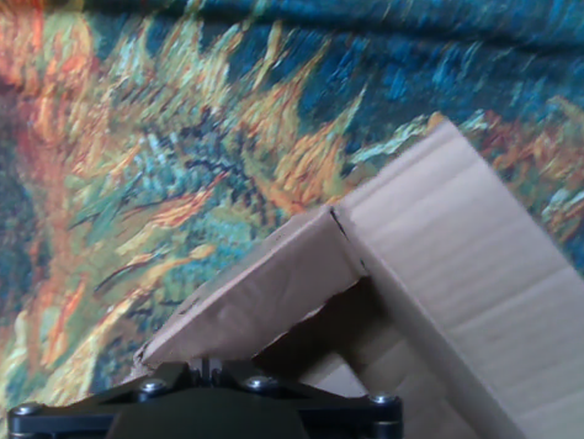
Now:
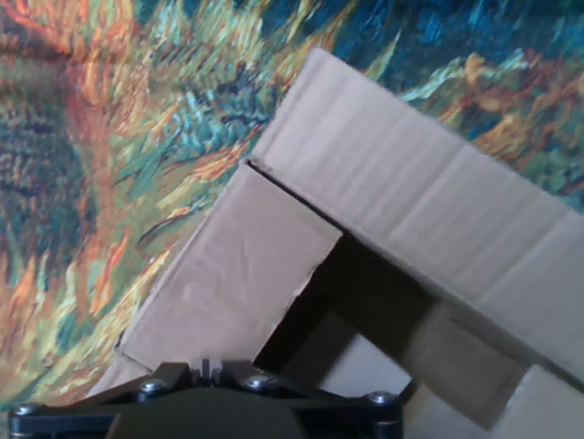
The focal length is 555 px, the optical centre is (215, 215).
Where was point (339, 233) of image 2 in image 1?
moved
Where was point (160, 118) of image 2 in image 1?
[120, 160]
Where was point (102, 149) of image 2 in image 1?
[57, 190]
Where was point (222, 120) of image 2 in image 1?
[186, 165]
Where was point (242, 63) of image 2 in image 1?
[207, 107]
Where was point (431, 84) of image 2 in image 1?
[395, 140]
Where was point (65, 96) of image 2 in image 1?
[16, 133]
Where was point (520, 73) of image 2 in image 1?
[480, 133]
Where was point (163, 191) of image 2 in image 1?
[122, 237]
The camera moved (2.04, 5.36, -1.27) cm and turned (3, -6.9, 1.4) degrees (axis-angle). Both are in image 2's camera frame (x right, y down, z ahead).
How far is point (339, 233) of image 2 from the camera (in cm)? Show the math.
In image 1: it moved, so can't triangulate
Depth ≈ 23.7 cm
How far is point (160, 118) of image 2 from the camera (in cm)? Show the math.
In image 1: (120, 160)
Lens distortion: small
Corrected for the turn = (120, 160) rotated by (-3, 6.9, -1.4) degrees = (187, 191)
Shift in y = 191 - 118 = 73 px
Pixels from centre = 191 - 215 = -24 px
Depth = (focal length · move down - pixels from centre · move ahead) / shift = (555 · 5.36 - (-24) · (-1.27)) / 73 = (2974.8 - 30.48) / 73 = 2944.32 / 73 = 40.3 cm
